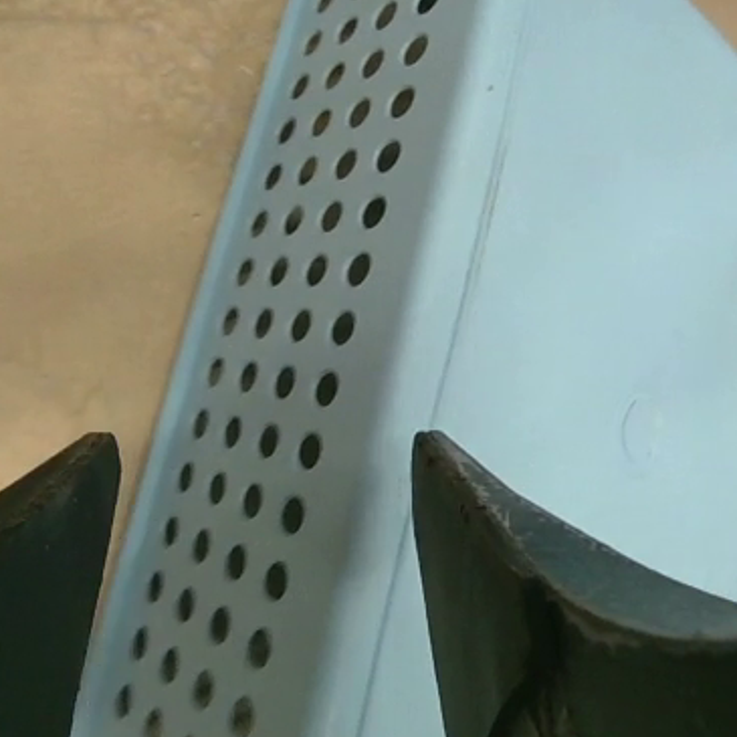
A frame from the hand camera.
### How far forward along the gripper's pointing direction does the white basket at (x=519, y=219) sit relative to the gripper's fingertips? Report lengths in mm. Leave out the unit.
64

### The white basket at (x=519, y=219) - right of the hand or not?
Yes

